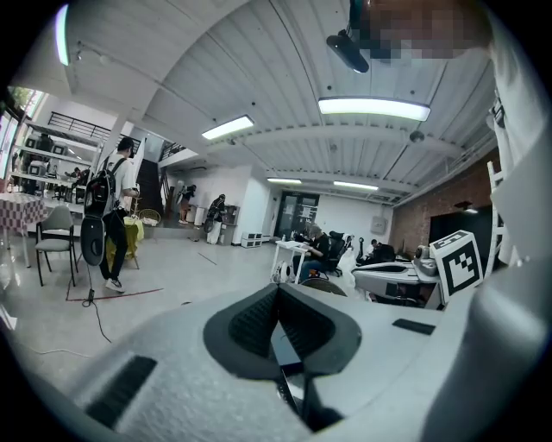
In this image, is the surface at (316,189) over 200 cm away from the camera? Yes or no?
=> Yes.
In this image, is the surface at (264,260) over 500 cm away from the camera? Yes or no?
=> No.
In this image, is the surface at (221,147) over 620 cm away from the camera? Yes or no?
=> No.
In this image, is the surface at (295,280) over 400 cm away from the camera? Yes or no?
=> No.
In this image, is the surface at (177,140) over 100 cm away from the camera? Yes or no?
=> Yes.
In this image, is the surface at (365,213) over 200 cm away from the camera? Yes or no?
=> Yes.
